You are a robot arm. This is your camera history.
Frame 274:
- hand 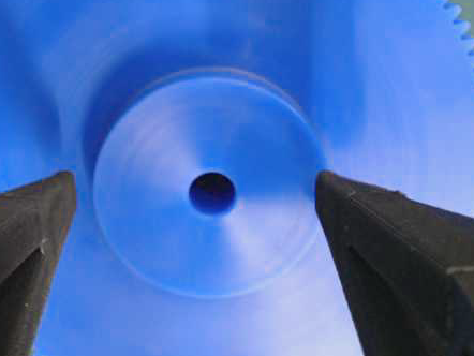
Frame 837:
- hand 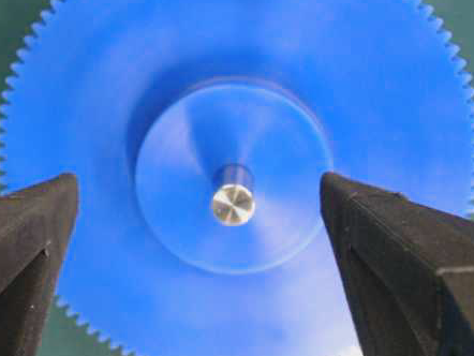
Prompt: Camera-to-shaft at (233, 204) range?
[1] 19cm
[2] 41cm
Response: [1] 19cm

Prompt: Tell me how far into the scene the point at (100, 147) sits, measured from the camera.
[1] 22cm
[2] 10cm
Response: [1] 22cm

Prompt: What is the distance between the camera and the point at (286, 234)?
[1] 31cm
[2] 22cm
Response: [2] 22cm

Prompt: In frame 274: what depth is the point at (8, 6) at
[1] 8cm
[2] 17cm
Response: [2] 17cm

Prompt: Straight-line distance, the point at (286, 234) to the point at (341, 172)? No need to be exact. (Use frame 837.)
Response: 3cm.

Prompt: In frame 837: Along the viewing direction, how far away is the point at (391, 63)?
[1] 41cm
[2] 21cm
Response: [2] 21cm

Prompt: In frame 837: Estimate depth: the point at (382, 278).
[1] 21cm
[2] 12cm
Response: [2] 12cm

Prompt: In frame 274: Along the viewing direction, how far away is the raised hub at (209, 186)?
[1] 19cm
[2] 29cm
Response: [1] 19cm

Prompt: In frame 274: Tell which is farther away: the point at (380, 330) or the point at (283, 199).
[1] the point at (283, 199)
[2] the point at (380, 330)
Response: [1] the point at (283, 199)

